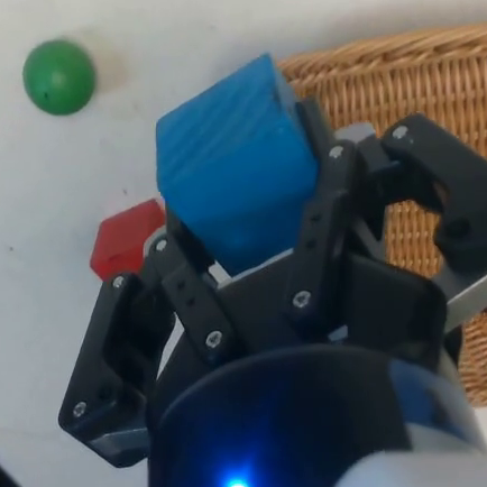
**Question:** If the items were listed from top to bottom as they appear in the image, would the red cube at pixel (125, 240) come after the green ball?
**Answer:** yes

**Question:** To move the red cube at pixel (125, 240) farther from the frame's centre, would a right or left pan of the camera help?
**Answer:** right

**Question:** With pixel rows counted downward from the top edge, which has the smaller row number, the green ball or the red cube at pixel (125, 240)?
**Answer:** the green ball

